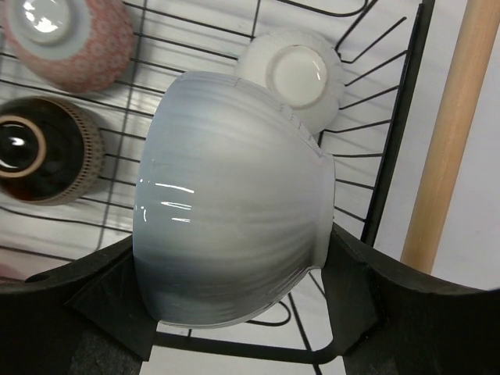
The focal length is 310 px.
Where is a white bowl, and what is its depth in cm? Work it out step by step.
Location: (292, 62)
Edges: (256, 38), (339, 103)
Size in pixels = sqrt((339 - 256)^2 + (103 - 38)^2) = 105 px
Real size: about 10.0 cm
Distance = focal length * real size / size in pixels = 310 * 10.0 / 105 = 29.5 cm
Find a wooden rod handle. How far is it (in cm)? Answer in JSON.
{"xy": [481, 19], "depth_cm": 17.0}
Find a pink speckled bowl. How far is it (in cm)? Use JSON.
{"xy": [75, 42], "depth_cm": 27.1}
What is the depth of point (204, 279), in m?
0.098
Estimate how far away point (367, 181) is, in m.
0.380
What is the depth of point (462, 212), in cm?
39.5
